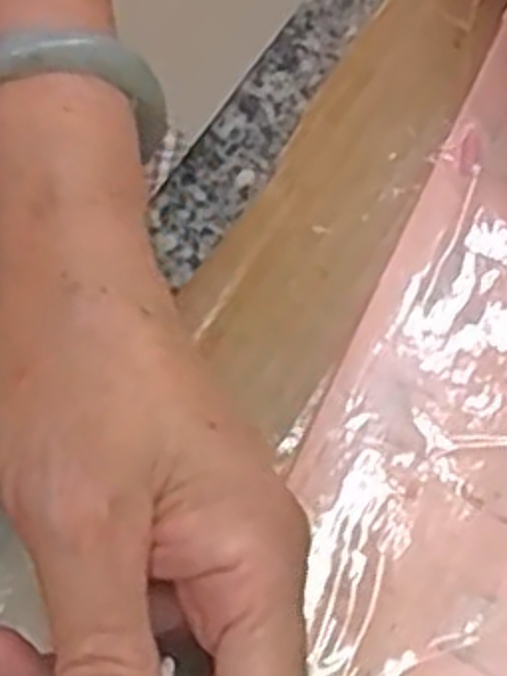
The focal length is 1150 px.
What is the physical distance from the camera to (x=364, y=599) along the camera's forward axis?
0.299m

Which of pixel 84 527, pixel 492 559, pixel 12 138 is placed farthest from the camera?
pixel 492 559

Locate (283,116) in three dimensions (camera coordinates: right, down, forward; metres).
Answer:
(0.009, -0.068, 0.353)

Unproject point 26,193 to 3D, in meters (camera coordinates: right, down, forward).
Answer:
(-0.050, -0.032, 0.253)

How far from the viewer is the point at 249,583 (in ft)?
0.720

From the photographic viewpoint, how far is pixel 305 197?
0.338m

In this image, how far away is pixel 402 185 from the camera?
339 millimetres

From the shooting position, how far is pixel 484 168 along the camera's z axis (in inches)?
13.46

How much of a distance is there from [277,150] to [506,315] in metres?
0.085

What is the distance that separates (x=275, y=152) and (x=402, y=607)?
0.139 m

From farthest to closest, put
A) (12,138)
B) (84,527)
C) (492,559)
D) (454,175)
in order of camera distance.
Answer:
(454,175) > (492,559) > (12,138) > (84,527)

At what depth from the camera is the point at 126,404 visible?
0.744ft

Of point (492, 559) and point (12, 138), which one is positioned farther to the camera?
point (492, 559)

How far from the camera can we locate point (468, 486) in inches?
12.16

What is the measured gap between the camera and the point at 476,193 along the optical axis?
34.1 centimetres

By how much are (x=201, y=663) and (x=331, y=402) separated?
3.93 inches

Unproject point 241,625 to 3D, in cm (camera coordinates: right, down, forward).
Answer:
(-0.2, 5.5, 22.0)

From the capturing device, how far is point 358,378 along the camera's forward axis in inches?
12.53

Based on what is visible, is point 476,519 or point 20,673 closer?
point 20,673

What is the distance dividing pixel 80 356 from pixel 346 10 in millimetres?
184

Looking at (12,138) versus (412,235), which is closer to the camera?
(12,138)

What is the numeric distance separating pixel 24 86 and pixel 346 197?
0.353 feet

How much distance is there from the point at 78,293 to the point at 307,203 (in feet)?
0.386
